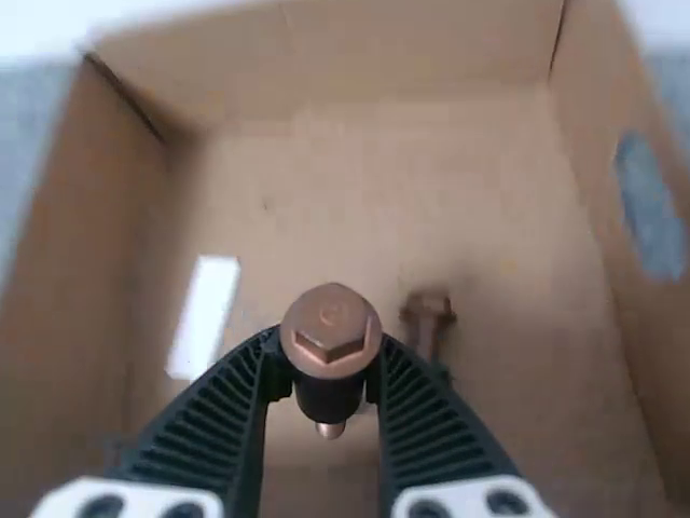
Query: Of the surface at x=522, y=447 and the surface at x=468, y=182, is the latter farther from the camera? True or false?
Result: True.
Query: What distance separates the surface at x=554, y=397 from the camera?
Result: Maybe 16.7 cm.
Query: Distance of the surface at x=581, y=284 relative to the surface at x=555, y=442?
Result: ~5.8 cm
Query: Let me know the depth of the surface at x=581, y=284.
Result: Estimated at 18.1 cm.
